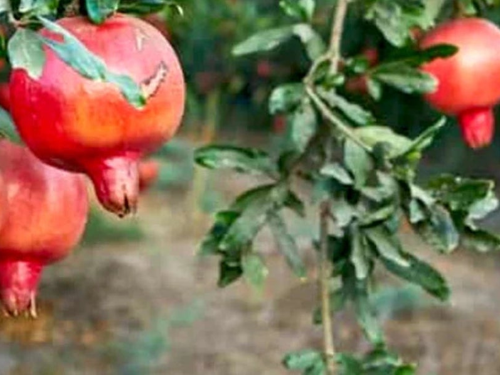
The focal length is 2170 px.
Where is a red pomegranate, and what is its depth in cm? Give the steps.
Position in the image: (102, 107)
Opposite edges: (71, 169), (142, 20)
Size in pixels = sqrt((142 - 71)^2 + (169 - 20)^2) = 165 px
True size: about 8.2 cm
Distance = focal length * true size / size in pixels = 2170 * 8.2 / 165 = 107.8 cm
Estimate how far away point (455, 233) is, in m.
1.406
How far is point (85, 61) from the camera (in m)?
1.034
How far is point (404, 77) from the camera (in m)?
1.492
